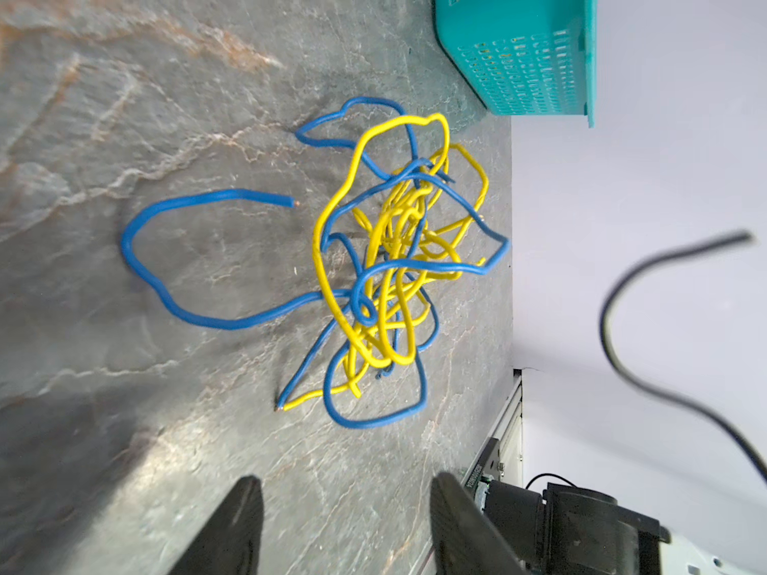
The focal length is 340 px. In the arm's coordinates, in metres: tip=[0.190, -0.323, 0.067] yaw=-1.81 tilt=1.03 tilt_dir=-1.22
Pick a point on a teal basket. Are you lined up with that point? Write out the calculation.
Teal basket: pixel (519, 47)
Spot straight below the gripper: (218, 454)
Error right in the image ≈ 0.211 m
Error up in the image ≈ 0.237 m
Image right, in the arm's axes = (cos(yaw), sin(yaw)) = (cos(-1.81), sin(-1.81)) = (-0.237, -0.972)
Image up, in the arm's axes = (-sin(yaw), cos(yaw)) = (0.972, -0.237)
Move = error right * image right + error up * image up = 0.211 * (-0.237, -0.972) + 0.237 * (0.972, -0.237) = (0.180, -0.261) m
Target = tip + move = (0.190, -0.323) + (0.180, -0.261) = (0.370, -0.584) m
Length of the move = sqrt(0.180^2 + (-0.261)^2) = 0.317 m
Lined up (within 0.02 m)? 0.317 >= 0.02, so no
